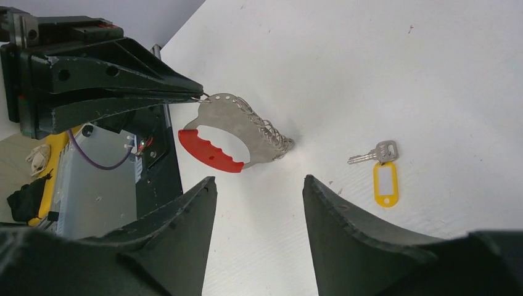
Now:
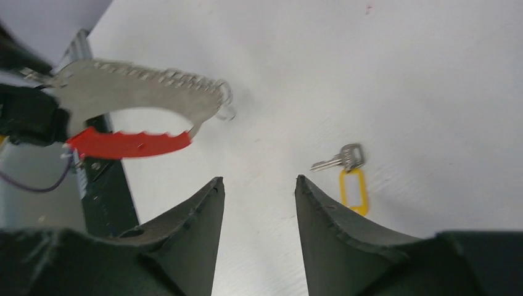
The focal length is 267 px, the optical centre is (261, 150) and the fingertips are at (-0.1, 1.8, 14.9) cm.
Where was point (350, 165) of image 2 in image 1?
[384, 159]
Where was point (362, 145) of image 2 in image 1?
[397, 142]
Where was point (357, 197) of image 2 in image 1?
[389, 187]
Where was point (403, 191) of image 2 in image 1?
[435, 182]
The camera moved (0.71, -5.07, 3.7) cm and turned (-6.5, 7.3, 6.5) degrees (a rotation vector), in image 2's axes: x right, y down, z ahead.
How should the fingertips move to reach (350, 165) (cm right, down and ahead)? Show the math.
Same point in image 1: (384, 159)
Lens distortion: small
Without the rotation = (384, 159) rotated by (6.5, -7.3, -6.5) degrees = (344, 117)
Disparity in y = 117 - 165 = -48 px
Pixels from centre = 117 - 150 = -33 px
Depth = (focal length · move down - pixels from centre · move ahead) / disparity = (267 · (-5.07) - (-33) · 3.7) / (-48) = (-1353.69 - (-122.1)) / (-48) = -1231.59 / (-48) = 25.7 cm
Right of the camera = (x - centre x) · depth / focal length = (350 - 261) · 25.7 / 267 = 8.6 cm
Down from the camera = (y - centre y) · depth / focal length = (165 - 150) · 25.7 / 267 = 1.4 cm
Offset = (right, down, depth) - fingertips = (8.6, 1.4, 25.7) - (-0.1, 1.8, 14.9) = (8.7, -0.4, 10.8) cm
If I closed now, would that point be between the fingertips? no
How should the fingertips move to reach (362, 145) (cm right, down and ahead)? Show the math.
Same point in image 1: (397, 142)
Lens distortion: small
Without the rotation = (397, 142) rotated by (6.5, -7.3, -6.5) degrees = (355, 100)
Disparity in y = 100 - 145 = -45 px
Pixels from centre = 100 - 150 = -50 px
Depth = (focal length · move down - pixels from centre · move ahead) / disparity = (267 · (-5.07) - (-50) · 3.7) / (-45) = (-1353.69 - (-185)) / (-45) = -1168.69 / (-45) = 26.0 cm
Right of the camera = (x - centre x) · depth / focal length = (362 - 261) · 26.0 / 267 = 9.8 cm
Down from the camera = (y - centre y) · depth / focal length = (145 - 150) · 26.0 / 267 = -0.5 cm
Offset = (right, down, depth) - fingertips = (9.8, -0.5, 26.0) - (-0.1, 1.8, 14.9) = (9.9, -2.3, 11.1) cm
If I closed now, would that point be between the fingertips? no
